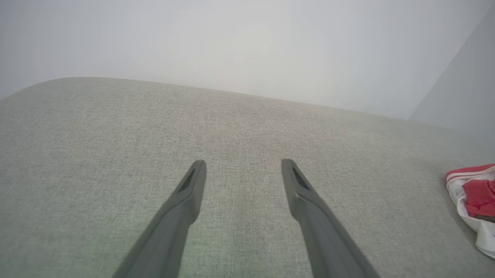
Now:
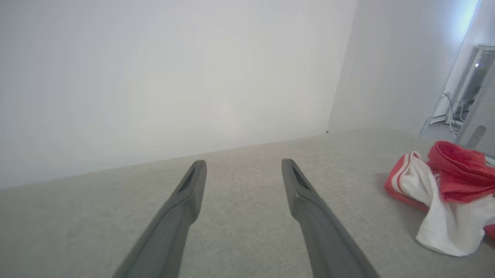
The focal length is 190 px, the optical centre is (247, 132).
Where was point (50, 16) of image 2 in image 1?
out of view
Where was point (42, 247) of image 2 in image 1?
[189, 118]
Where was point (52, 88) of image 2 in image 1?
[187, 11]
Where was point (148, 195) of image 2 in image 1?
[257, 112]
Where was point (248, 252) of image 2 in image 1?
[339, 169]
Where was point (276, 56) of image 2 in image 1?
[386, 28]
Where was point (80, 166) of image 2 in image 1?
[186, 83]
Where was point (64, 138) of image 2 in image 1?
[183, 56]
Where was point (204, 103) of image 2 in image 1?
[299, 57]
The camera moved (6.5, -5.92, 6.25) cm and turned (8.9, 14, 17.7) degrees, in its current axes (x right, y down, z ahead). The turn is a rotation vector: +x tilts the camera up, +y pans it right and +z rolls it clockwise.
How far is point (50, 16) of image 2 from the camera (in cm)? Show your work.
Same point in image 1: out of view, so can't triangulate
Depth ≈ 30.1 cm
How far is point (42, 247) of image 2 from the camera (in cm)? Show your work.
Same point in image 1: (189, 118)
Lens distortion: too large to triangulate
Depth ≈ 16.9 cm
